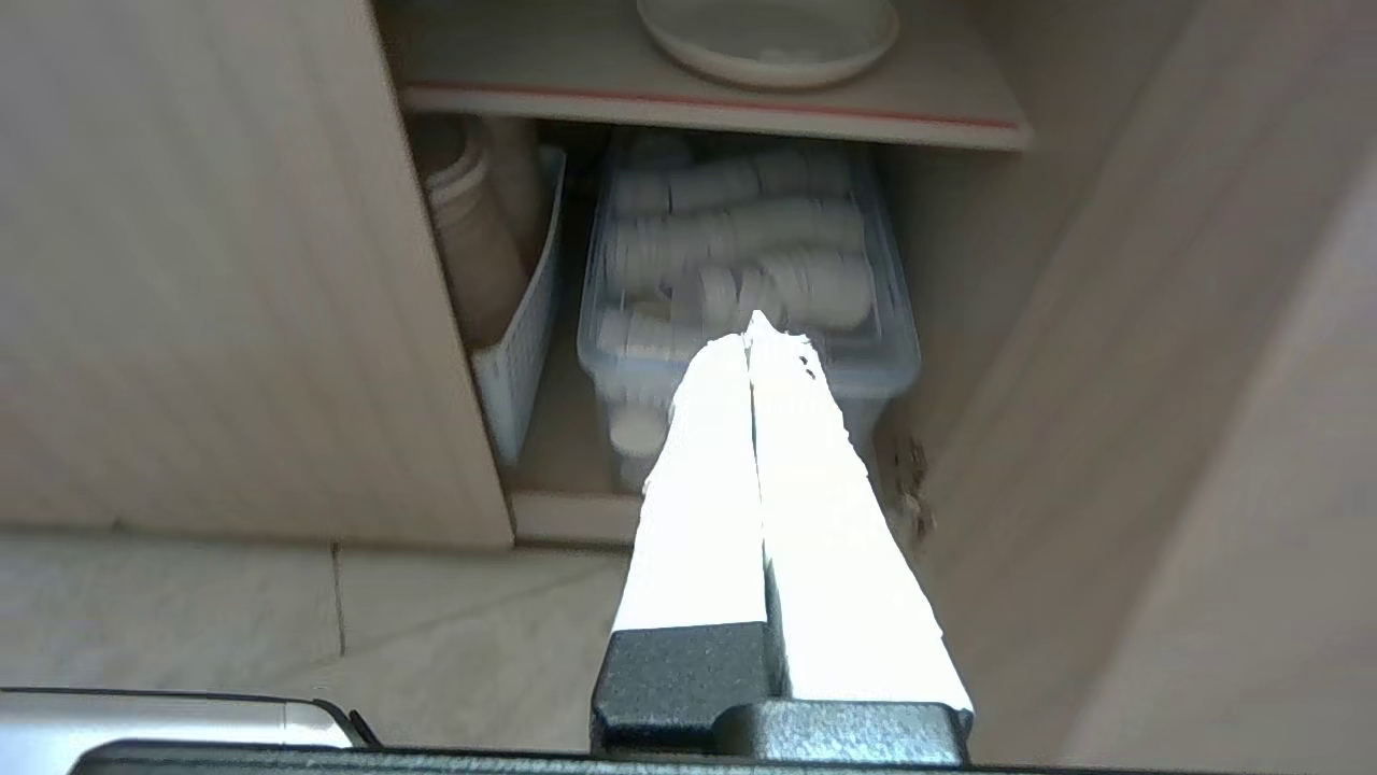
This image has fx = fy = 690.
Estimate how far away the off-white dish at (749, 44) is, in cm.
51.6
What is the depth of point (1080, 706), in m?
0.426
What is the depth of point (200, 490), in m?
0.674
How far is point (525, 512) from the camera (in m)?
0.733
